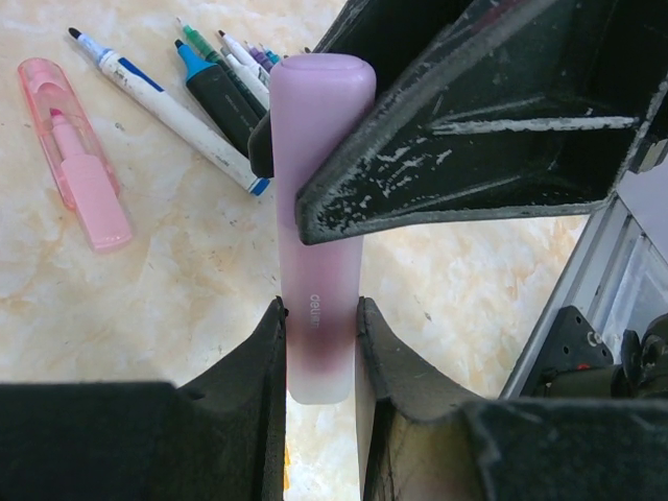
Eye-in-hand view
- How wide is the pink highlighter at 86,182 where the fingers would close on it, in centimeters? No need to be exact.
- About 3 cm.
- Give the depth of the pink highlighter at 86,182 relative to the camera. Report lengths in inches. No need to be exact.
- About 9 in.
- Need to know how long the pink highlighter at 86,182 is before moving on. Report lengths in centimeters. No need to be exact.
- About 11 cm.
